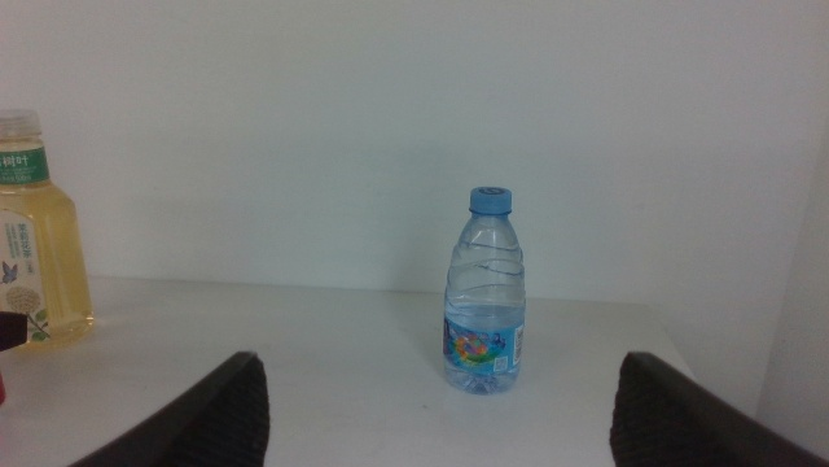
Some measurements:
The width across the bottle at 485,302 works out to 6 centimeters.
